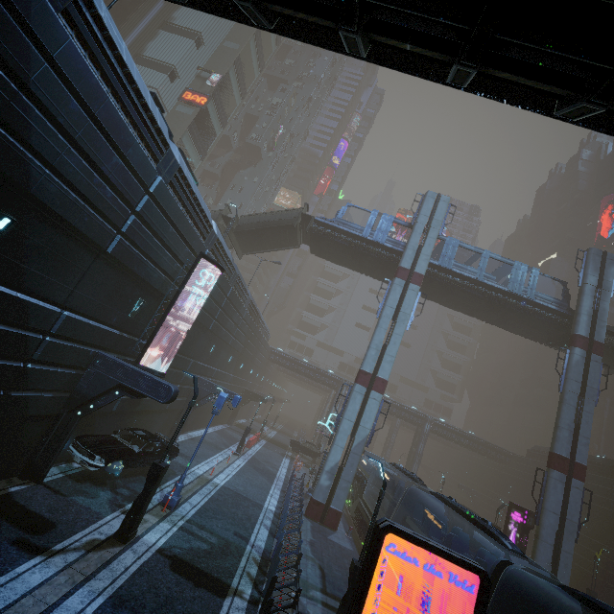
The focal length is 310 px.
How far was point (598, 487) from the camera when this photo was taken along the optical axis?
103 feet

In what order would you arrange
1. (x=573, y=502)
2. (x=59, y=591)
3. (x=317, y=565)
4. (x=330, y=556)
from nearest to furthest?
1. (x=59, y=591)
2. (x=317, y=565)
3. (x=330, y=556)
4. (x=573, y=502)

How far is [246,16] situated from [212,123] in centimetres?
4166

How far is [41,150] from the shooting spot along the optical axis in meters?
7.71

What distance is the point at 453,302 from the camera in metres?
28.8

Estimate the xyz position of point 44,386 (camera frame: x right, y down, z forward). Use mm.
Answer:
(-9048, 2729, 10586)

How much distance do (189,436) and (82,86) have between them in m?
25.0

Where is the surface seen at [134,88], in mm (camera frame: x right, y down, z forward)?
(-5596, -7093, 9977)

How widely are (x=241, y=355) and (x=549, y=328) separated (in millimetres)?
29331

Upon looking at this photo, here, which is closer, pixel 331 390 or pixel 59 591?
pixel 59 591

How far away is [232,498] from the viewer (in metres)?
17.6

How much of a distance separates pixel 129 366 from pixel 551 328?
3092 centimetres

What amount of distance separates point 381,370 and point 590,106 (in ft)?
67.5

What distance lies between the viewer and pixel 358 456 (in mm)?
20766

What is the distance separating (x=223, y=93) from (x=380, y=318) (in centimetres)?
3742

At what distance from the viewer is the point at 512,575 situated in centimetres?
819

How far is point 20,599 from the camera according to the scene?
696 cm

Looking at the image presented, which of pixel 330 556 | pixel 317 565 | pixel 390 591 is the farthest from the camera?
pixel 330 556

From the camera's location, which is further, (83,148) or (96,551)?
(96,551)

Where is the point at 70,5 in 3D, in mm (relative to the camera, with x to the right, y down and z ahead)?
(-5762, -7352, 7480)

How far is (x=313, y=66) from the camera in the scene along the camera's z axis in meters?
63.2

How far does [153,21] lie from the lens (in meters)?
36.9

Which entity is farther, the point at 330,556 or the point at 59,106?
the point at 330,556
